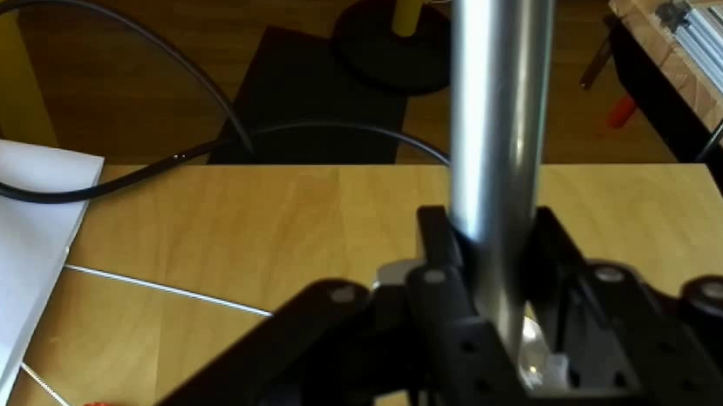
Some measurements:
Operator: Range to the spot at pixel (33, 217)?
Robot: It's roughly 41.0cm from the lens.
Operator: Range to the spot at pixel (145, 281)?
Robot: It's roughly 40.8cm from the lens.
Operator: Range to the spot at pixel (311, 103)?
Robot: It's roughly 148.0cm from the lens.
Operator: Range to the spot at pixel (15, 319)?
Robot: It's roughly 37.1cm from the lens.
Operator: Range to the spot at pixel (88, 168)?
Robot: It's roughly 43.8cm from the lens.
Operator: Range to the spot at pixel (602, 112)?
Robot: It's roughly 156.3cm from the lens.
